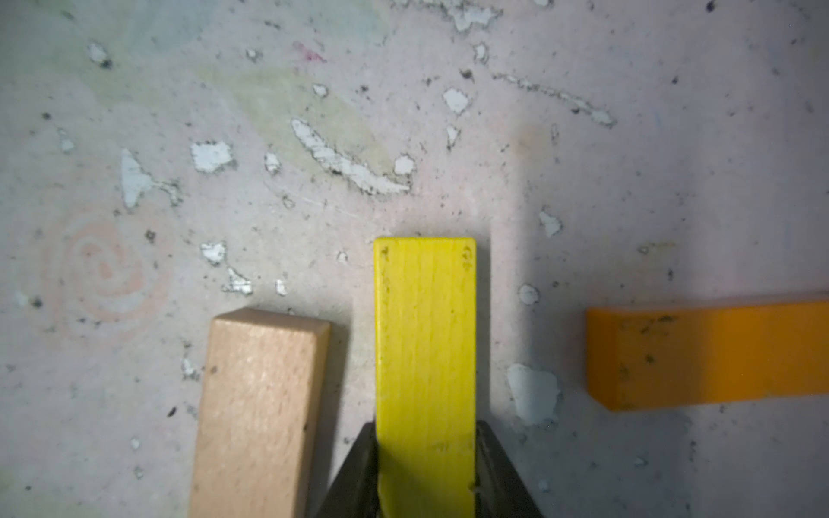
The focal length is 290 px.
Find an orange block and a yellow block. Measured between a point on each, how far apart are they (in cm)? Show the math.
Orange block: pixel (689, 355), depth ≈ 8.6 cm
Yellow block: pixel (424, 270), depth ≈ 8.1 cm
Difference in the image plane ≈ 8.1 cm
Depth difference = 8.6 - 8.1 = 0.5 cm
Total distance = sqrt(difference in the image plane^2 + depth difference^2) = sqrt(8.1^2 + 0.5^2) = 8.1 cm
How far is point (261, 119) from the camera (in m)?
0.091
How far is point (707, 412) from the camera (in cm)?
10.2
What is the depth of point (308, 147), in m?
0.092
